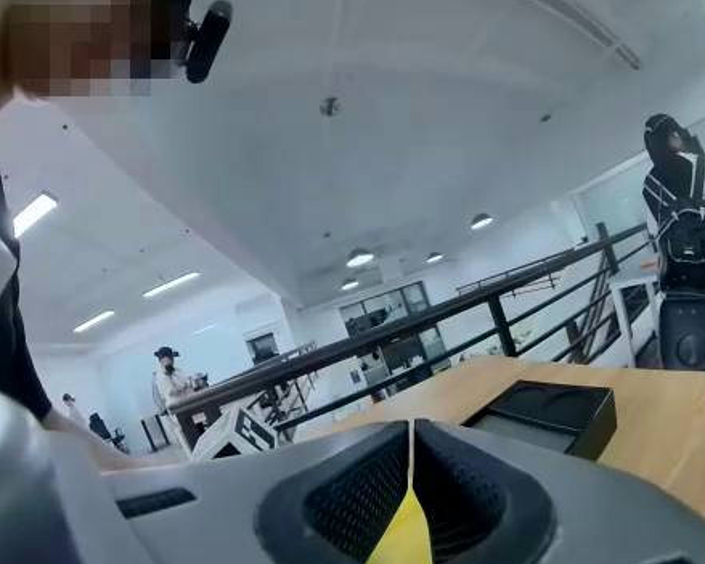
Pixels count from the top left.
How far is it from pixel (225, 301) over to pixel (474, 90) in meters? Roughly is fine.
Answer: 6.1 m
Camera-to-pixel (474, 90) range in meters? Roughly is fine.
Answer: 2.7 m
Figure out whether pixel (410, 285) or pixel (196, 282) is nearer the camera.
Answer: pixel (196, 282)
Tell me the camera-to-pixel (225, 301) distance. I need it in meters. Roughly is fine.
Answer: 5.4 m
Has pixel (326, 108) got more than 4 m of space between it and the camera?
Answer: nope
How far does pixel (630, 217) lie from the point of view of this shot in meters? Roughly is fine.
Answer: 2.9 m
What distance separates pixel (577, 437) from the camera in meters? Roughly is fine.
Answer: 0.2 m
